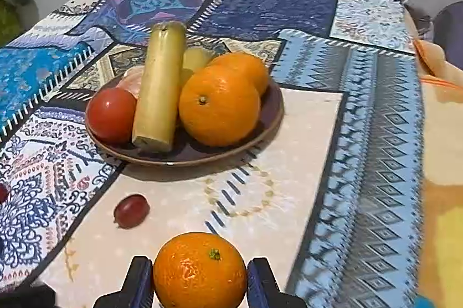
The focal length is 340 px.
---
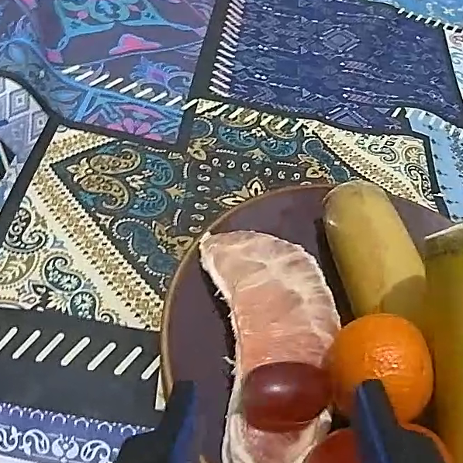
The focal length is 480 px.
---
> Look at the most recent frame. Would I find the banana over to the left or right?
right
